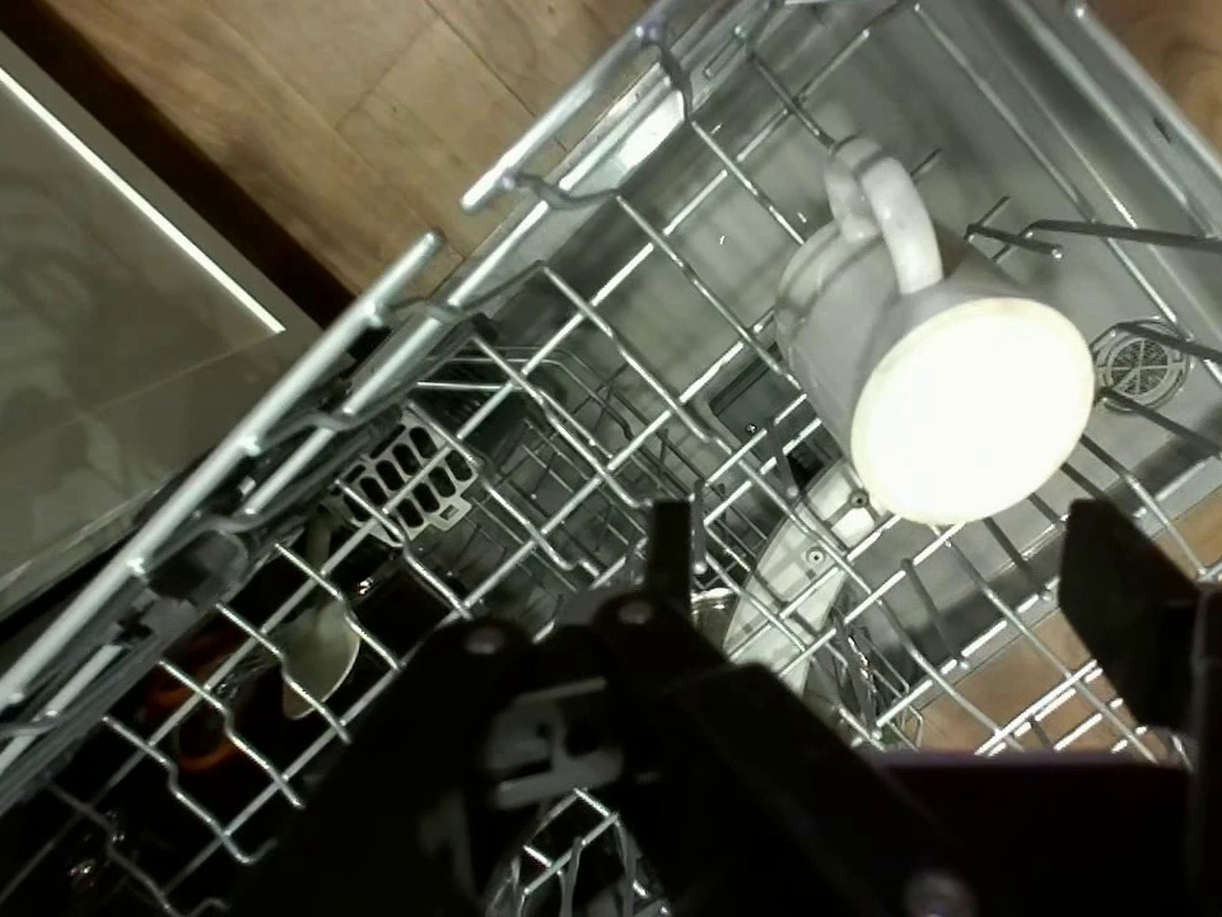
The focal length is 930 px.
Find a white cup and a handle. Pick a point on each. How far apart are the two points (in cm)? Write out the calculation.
White cup: at (938, 364), depth ≈ 27.9 cm
Handle: at (876, 201), depth ≈ 27.5 cm
Offset across the image ≈ 5.1 cm
Depth offset = 27.9 − 27.5 = 0.4 cm
Straight-line distance = √(offset across the image² + depth offset²) = √(5.1² + 0.4²) = 5.1 cm
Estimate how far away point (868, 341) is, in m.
0.29
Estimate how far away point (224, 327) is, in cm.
72.5
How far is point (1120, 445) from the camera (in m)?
0.82
